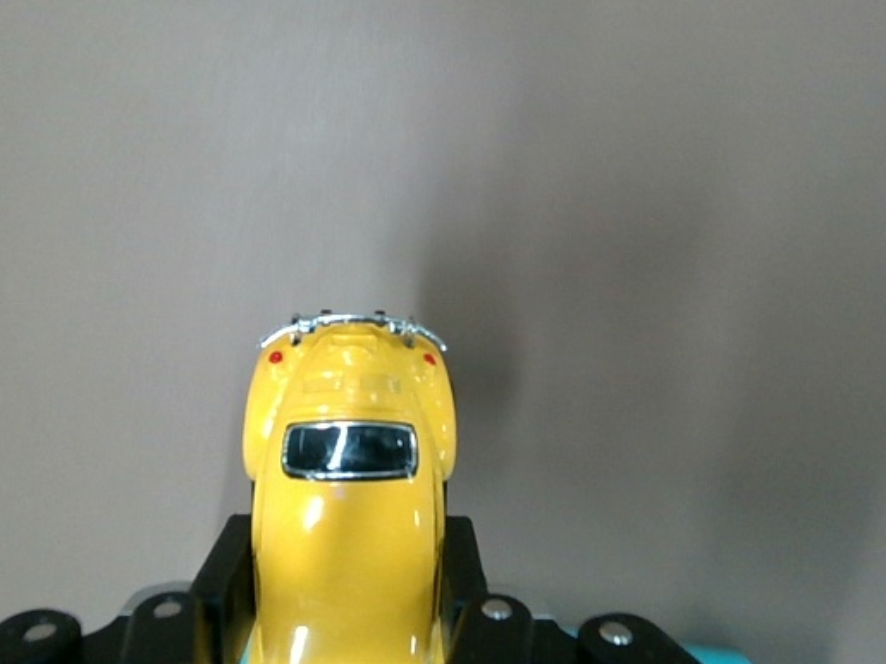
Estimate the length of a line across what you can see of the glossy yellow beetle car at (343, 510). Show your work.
Actual size ≈ 3.8 cm
Opposite edges: (253, 510), (443, 510)
Size in pixels = 443 − 253 = 190 px
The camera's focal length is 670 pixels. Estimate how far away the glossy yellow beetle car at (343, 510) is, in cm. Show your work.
Depth = focal length × actual size / size in pixels = 670 × 3.8 / 190 = 13.4 cm
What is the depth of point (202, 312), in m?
0.327
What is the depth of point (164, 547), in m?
0.352
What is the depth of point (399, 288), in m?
0.321
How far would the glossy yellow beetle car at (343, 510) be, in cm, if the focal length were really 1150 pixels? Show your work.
Depth = focal length × actual size / size in pixels = 1150 × 3.8 / 190 = 23.0 cm
